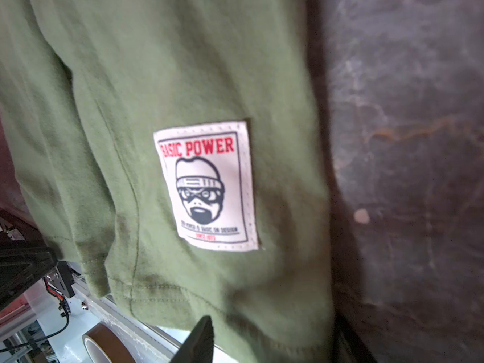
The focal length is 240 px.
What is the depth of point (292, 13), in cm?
5.8
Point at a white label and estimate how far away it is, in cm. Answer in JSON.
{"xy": [204, 153], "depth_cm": 7.7}
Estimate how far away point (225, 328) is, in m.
0.10
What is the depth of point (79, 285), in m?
0.28
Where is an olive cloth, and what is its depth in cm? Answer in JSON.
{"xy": [110, 61], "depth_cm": 9.0}
